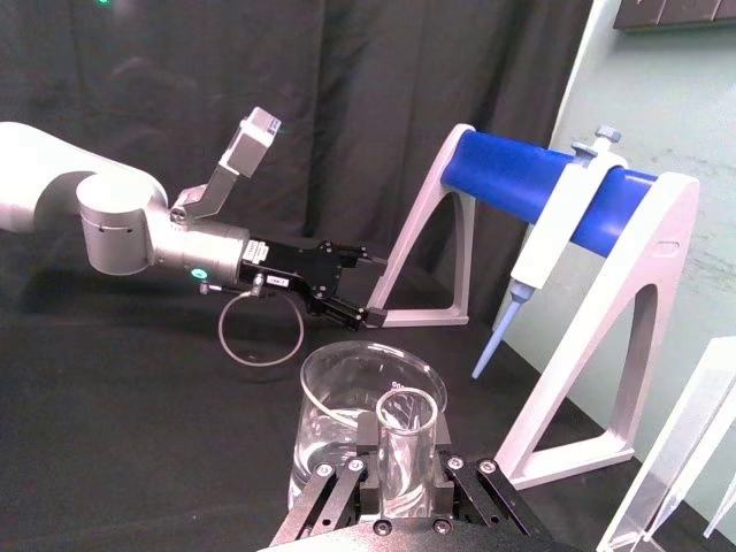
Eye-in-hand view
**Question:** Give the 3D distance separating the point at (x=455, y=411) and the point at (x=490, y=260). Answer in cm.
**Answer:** 61.5 centimeters.

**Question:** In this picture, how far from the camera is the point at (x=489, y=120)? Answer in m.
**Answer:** 0.934 meters.

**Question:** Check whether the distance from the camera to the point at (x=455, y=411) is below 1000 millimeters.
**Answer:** Yes.

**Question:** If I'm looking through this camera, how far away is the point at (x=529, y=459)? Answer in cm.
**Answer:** 42.1 centimeters.

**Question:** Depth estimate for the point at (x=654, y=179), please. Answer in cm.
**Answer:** 33.7 centimeters.

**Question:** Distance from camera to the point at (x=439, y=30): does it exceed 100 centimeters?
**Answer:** No.

